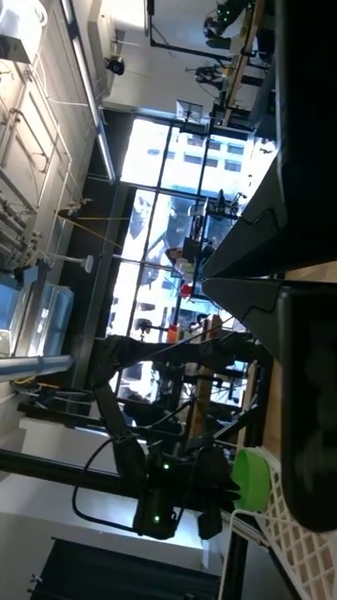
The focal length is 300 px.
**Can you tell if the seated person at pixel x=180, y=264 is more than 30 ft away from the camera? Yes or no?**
No.

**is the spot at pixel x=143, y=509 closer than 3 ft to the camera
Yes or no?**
Yes.

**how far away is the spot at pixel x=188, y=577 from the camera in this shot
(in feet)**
10.2 ft.

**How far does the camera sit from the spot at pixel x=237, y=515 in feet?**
2.1 ft.

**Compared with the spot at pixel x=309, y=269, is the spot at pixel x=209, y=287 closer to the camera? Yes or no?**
Yes.

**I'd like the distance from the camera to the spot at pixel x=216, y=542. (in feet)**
10.9 ft.

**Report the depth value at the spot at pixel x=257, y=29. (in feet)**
8.1 ft.

